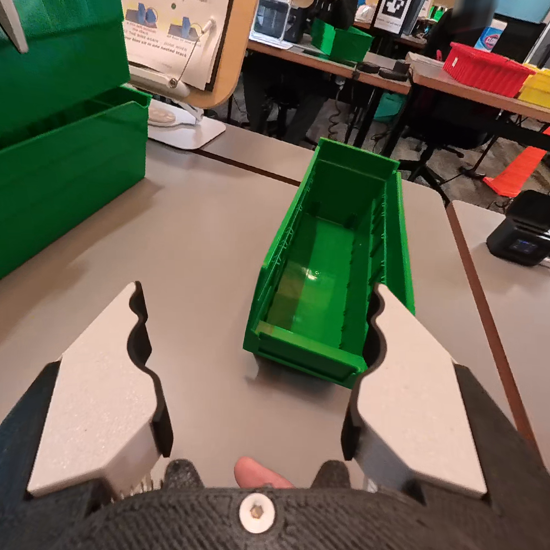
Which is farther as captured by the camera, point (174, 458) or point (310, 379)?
point (310, 379)

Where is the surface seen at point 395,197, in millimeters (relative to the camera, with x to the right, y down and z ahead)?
(127, -78, 336)

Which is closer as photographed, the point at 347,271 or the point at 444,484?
the point at 444,484

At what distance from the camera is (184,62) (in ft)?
1.40

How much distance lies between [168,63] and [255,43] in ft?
4.20

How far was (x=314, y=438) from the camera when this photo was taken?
22.1 centimetres

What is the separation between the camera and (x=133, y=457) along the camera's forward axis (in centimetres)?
6.0

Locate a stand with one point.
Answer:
(186,6)

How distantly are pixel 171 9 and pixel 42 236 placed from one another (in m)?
0.35

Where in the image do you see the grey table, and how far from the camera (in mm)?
[170, 257], 332 mm

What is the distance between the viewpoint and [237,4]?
1.383ft

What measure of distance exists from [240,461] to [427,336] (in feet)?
0.29

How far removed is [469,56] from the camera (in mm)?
1478

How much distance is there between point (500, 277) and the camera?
0.47m

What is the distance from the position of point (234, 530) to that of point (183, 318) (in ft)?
0.81

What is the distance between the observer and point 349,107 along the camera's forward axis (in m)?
3.65

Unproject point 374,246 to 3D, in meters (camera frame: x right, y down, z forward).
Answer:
(0.104, -0.026, 0.326)

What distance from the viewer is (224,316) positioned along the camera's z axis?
0.945 feet

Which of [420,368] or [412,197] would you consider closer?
[420,368]
